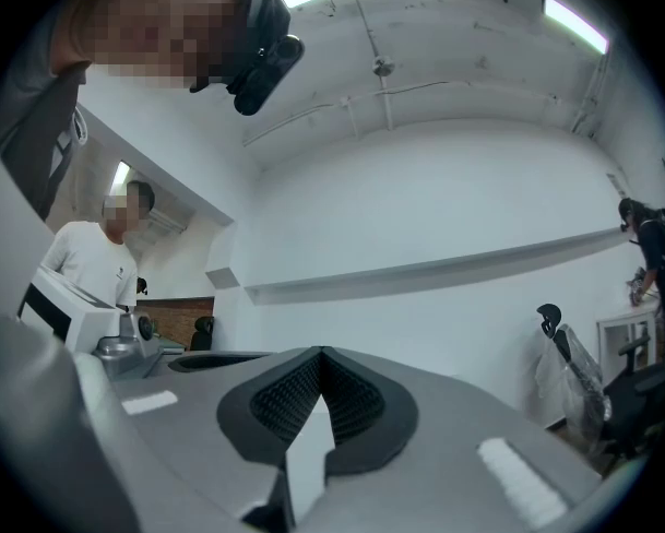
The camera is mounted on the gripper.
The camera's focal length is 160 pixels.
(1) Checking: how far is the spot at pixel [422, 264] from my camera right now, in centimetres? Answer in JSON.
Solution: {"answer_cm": 100}
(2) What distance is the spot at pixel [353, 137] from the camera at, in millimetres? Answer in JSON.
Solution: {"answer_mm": 1567}
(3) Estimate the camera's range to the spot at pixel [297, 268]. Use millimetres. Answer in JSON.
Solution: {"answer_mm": 1255}
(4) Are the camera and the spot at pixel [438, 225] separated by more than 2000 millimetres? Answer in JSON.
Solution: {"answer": false}
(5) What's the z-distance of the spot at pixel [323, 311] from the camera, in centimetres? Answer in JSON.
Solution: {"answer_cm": 124}
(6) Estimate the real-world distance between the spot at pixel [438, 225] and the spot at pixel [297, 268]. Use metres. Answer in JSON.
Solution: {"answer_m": 1.06}
